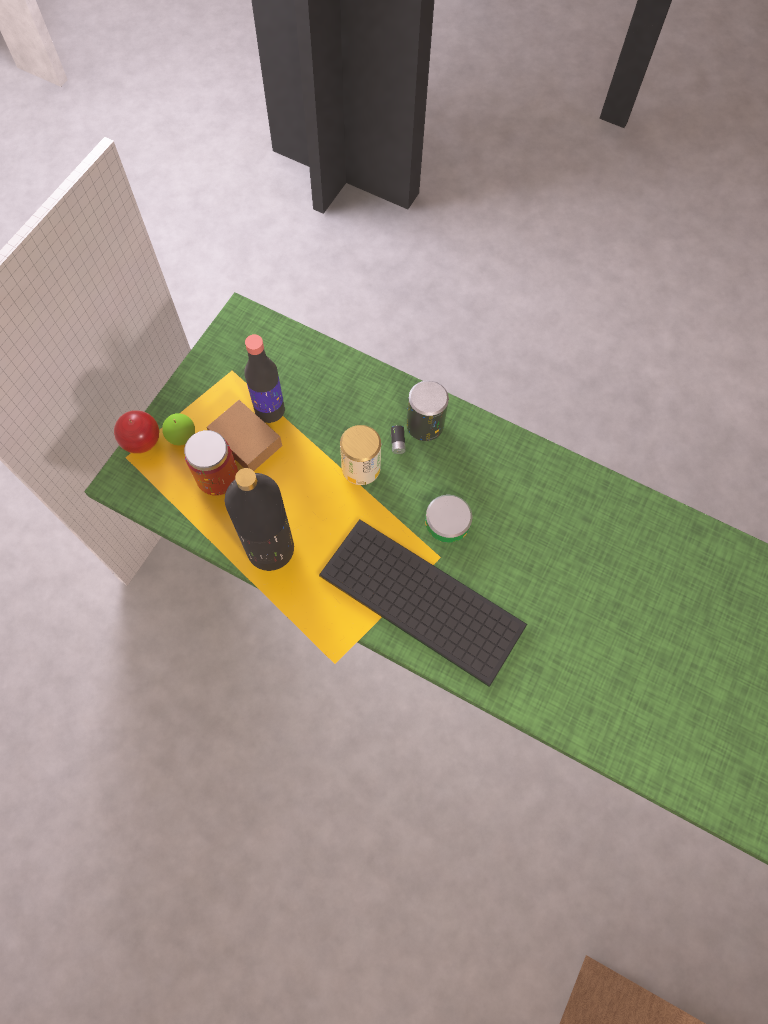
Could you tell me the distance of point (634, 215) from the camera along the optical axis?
293.8 cm

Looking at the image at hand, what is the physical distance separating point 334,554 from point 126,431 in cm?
44.6

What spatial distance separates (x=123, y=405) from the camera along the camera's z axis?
1.871 metres

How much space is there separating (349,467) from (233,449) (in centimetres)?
22.6

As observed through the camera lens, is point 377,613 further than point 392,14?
No

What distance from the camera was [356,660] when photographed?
228.8cm

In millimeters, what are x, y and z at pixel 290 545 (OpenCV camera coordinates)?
(-166, 59, 1387)

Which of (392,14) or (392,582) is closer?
(392,582)

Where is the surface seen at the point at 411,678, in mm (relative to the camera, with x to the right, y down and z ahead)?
(80, 484, 2271)

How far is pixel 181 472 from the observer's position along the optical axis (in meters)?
1.491

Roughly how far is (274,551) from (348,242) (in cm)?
185.9

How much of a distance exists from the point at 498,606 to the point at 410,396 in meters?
0.413

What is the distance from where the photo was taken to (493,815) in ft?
7.005

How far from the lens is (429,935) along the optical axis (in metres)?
2.023

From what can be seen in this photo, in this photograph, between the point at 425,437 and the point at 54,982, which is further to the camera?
the point at 54,982

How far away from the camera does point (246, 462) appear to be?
1.456 meters

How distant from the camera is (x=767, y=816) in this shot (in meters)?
1.278
